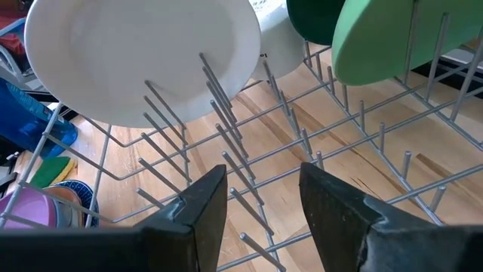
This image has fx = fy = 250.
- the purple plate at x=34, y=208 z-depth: 0.337 m
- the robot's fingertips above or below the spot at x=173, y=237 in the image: above
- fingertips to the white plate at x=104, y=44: 0.217 m
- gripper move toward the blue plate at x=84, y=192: left by 0.240 m; down by 0.150 m; forward by 0.209 m
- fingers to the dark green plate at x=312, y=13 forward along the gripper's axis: 0.198 m
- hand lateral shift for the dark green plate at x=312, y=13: right by 0.067 m
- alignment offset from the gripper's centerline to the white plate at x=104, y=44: left by 0.143 m; up by 0.054 m
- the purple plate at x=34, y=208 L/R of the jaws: left
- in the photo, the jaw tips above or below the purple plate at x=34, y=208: above
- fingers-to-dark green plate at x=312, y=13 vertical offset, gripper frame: up by 0.085 m
